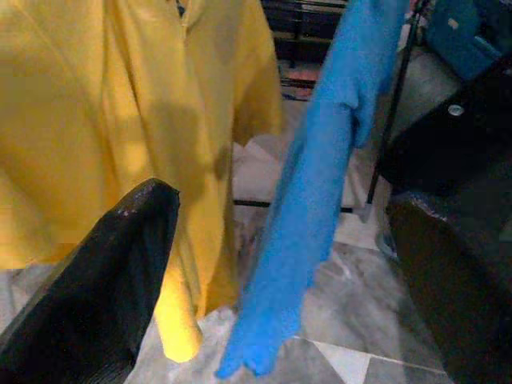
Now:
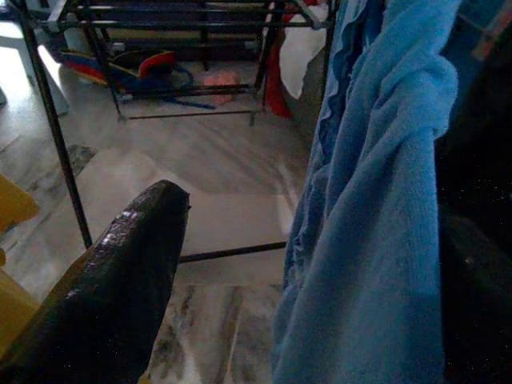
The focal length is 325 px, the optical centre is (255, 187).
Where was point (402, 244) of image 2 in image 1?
on the gripper
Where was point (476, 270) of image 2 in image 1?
on the gripper
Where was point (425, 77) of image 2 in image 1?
moved
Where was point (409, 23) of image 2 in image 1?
moved
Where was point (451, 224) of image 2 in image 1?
on the gripper
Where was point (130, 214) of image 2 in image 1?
on the gripper
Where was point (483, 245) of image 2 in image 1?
on the gripper
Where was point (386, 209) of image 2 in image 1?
on the gripper
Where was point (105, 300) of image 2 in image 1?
on the gripper
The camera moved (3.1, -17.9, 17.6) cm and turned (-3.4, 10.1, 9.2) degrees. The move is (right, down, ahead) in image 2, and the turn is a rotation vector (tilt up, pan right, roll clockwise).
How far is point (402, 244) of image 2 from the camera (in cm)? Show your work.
Same point in image 1: it moves with the camera, so can't triangulate
Estimated depth ~ 6.5 cm
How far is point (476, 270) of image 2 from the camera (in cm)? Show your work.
Same point in image 1: it moves with the camera, so can't triangulate
Estimated depth ~ 6.1 cm
